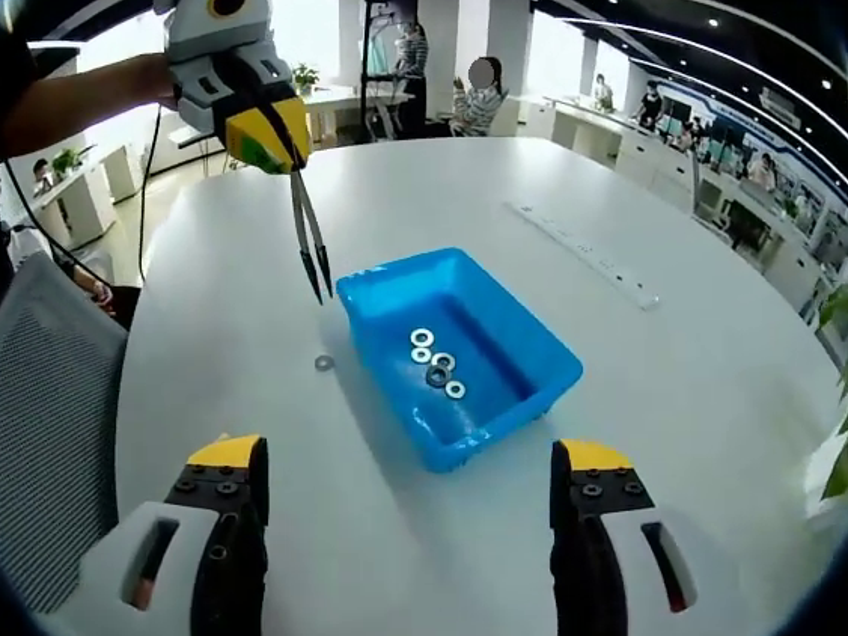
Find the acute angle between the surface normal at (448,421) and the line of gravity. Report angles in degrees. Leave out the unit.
1
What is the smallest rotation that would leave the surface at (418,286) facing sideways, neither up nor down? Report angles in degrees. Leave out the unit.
10
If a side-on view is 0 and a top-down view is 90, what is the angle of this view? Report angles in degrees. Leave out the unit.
45
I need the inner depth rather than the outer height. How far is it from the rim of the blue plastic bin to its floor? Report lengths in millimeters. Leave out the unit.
50
